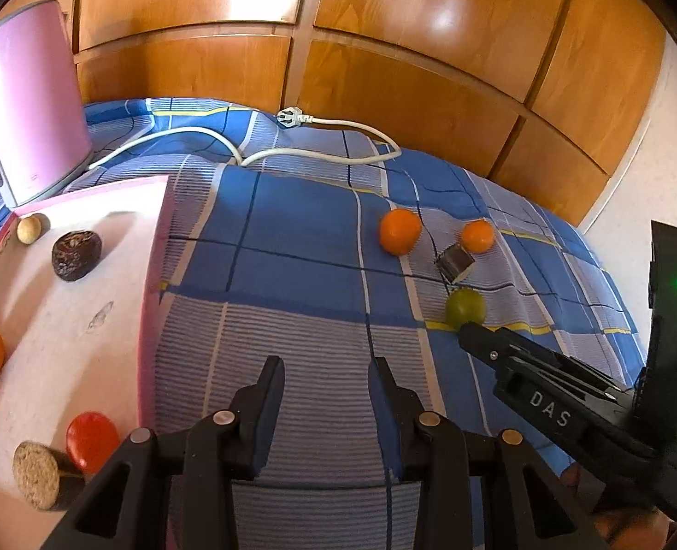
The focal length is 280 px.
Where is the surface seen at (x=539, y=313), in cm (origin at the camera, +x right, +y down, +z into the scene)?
(21.4, 3.8, 24.3)

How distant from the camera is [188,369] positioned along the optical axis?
0.429ft

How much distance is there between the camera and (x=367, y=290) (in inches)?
8.10

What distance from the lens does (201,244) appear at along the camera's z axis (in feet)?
0.631

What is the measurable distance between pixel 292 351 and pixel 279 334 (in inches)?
0.52

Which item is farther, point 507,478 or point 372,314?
point 372,314

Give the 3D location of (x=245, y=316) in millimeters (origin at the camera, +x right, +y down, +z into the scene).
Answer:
(-56, 25, 165)

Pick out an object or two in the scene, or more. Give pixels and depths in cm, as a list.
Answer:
- pink tray [97, 291]: 13.7 cm

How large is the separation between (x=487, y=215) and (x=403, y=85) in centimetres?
22.4

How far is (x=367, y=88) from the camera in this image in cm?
34.9

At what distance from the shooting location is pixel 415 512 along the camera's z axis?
105mm

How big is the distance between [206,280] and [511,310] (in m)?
0.256

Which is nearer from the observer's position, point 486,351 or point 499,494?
point 499,494

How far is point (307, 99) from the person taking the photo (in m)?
0.357

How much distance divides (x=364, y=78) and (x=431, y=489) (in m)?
0.440

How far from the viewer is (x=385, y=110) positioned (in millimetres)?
376

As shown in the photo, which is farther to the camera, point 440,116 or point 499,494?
point 440,116

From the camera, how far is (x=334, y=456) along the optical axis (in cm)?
12.1
